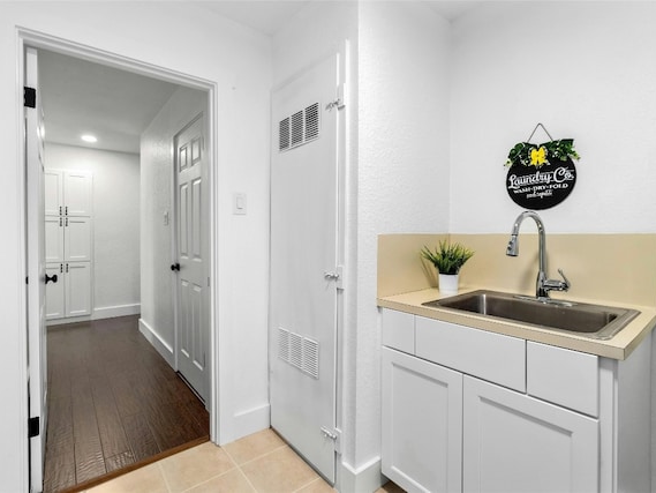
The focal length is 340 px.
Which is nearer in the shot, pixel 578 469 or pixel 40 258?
pixel 578 469

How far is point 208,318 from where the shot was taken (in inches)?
92.1

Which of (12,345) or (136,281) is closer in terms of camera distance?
(12,345)

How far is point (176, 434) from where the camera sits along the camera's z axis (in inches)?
81.6

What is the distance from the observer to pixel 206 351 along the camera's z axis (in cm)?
238

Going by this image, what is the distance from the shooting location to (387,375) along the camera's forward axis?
1.61 m

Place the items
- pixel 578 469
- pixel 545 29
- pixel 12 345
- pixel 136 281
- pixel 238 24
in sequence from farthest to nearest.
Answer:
pixel 136 281 → pixel 238 24 → pixel 545 29 → pixel 12 345 → pixel 578 469

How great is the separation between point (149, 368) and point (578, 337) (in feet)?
10.5

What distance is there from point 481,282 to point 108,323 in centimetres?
472

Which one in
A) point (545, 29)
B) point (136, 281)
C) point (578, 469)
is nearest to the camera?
point (578, 469)

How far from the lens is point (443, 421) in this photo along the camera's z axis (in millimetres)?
1382

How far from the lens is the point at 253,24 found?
6.53ft

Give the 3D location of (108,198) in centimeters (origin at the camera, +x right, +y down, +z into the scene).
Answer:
(-316, -70, 489)

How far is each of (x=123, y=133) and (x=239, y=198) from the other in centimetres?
309

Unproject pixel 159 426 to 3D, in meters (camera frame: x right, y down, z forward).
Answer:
(-1.06, 1.13, 2.15)

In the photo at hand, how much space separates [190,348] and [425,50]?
2.59 m

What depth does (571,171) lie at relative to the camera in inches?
62.7

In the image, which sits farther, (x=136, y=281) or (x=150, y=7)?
(x=136, y=281)

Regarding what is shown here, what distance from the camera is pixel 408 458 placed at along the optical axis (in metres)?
1.51

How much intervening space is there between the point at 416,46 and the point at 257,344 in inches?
74.7

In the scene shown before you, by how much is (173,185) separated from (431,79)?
7.53ft

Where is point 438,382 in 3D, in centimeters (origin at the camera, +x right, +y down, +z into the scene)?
(44, 55, 140)

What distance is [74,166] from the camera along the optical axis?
4.61 meters
